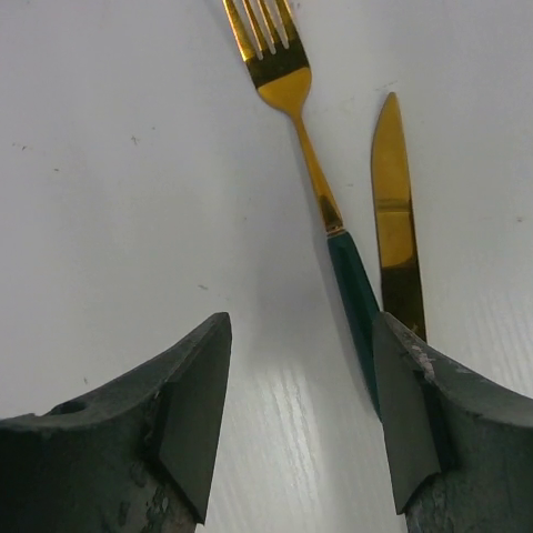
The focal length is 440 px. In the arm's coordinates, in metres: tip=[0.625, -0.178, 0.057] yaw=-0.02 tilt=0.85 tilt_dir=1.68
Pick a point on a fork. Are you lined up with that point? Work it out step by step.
Fork: at (279, 66)
Where the gripper would land if lowered straight down: (311, 308)
Gap right in the picture ≈ -0.012 m
Gap up in the picture ≈ 0.098 m
Picture right, in the arm's axes = (cos(yaw), sin(yaw)) = (cos(-0.02), sin(-0.02)) = (1.000, -0.020)
Picture up, in the arm's axes = (-sin(yaw), cos(yaw)) = (0.020, 1.000)
Move = gap right * picture right + gap up * picture up = -0.012 * (1.000, -0.020) + 0.098 * (0.020, 1.000) = (-0.010, 0.098) m
New position = tip + move = (0.625, -0.178) + (-0.010, 0.098) = (0.615, -0.080) m
Distance to move = sqrt((-0.010)^2 + 0.098^2) = 0.099 m
Lined up (within 0.02 m)? 0.099 >= 0.02, so no
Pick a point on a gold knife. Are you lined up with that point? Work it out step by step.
Gold knife: at (402, 294)
Where the gripper would land if lowered straight down: (311, 308)
Gap right in the picture ≈ 0.037 m
Gap up in the picture ≈ 0.006 m
Picture right, in the arm's axes = (cos(yaw), sin(yaw)) = (cos(-0.02), sin(-0.02)) = (1.000, -0.020)
Picture up, in the arm's axes = (-sin(yaw), cos(yaw)) = (0.020, 1.000)
Move = gap right * picture right + gap up * picture up = 0.037 * (1.000, -0.020) + 0.006 * (0.020, 1.000) = (0.037, 0.005) m
New position = tip + move = (0.625, -0.178) + (0.037, 0.005) = (0.662, -0.173) m
Distance to move = sqrt(0.037^2 + 0.005^2) = 0.037 m
Lined up (within 0.02 m)? 0.037 >= 0.02, so no
